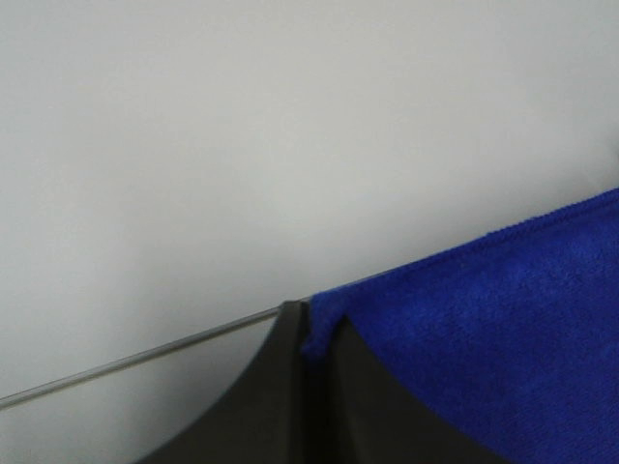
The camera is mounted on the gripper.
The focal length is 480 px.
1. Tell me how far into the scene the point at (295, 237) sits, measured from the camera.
0.220m
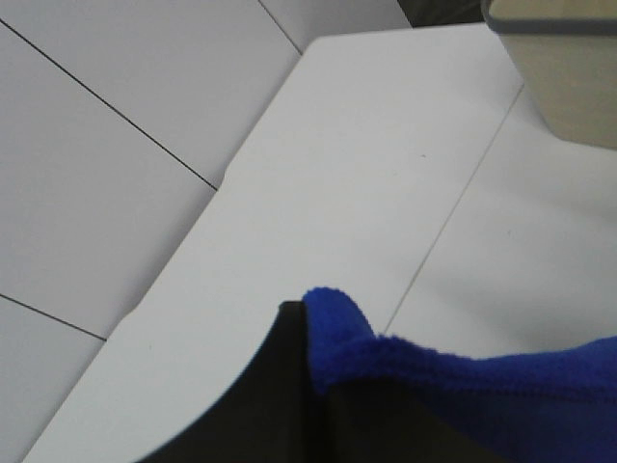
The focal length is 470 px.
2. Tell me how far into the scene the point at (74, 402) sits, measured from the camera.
0.981m
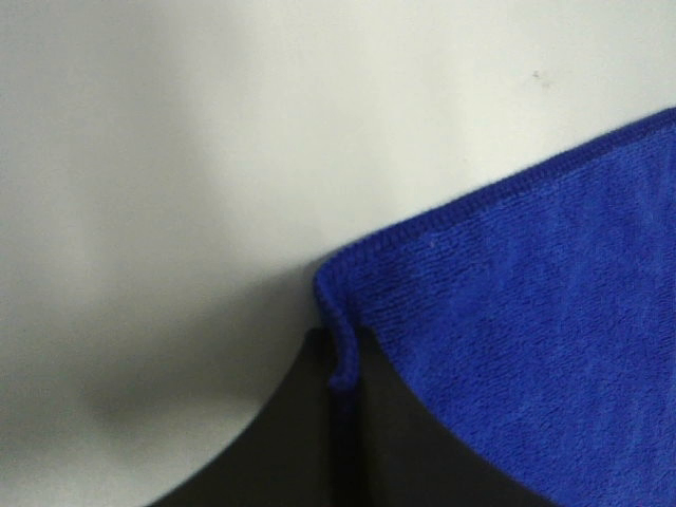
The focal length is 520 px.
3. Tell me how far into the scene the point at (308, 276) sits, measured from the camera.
0.123m
